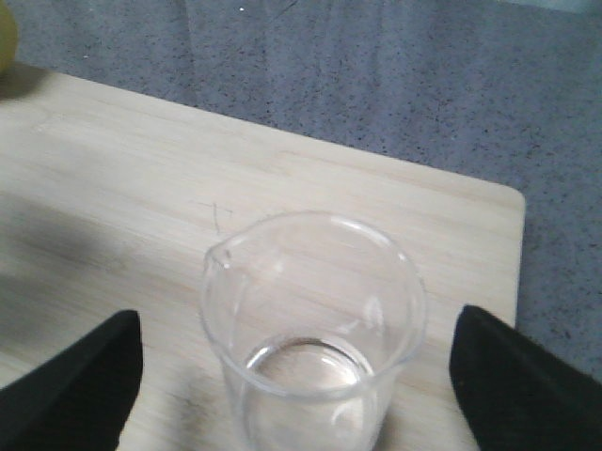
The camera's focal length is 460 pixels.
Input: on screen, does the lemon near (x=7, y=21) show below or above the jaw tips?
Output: above
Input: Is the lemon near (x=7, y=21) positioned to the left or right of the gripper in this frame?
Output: left
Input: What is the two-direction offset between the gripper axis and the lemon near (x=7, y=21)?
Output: 16.1 cm left and 8.2 cm up
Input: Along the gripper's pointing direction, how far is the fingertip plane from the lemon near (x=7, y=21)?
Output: 17.9 cm
